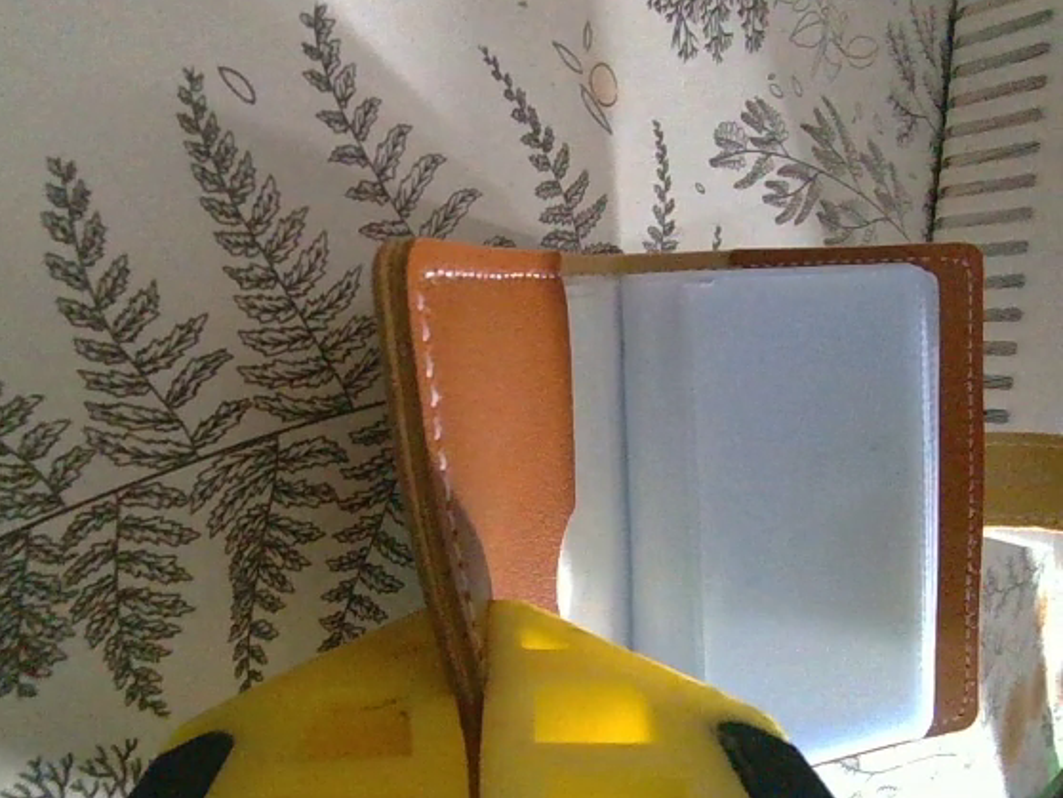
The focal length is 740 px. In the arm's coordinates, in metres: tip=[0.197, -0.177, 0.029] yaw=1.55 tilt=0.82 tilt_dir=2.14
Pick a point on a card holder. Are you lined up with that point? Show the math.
Card holder: at (481, 532)
Going straight down, the gripper lands at: (398, 611)
Error right in the picture ≈ 0.000 m
Error up in the picture ≈ 0.015 m
Picture right, in the arm's axes = (cos(yaw), sin(yaw)) = (cos(1.55), sin(1.55)) = (0.021, 1.000)
Picture up, in the arm's axes = (-sin(yaw), cos(yaw)) = (-1.000, 0.021)
Move = error right × picture right + error up × picture up = 0.000 × (0.021, 1.000) + 0.015 × (-1.000, 0.021) = (-0.015, 0.000) m
New position = tip + move = (0.197, -0.177) + (-0.015, 0.000) = (0.182, -0.177) m
Distance to move = √((-0.015)² + 0.000²) = 0.015 m
Lined up (within 0.02 m)? 0.015 < 0.02, so yes
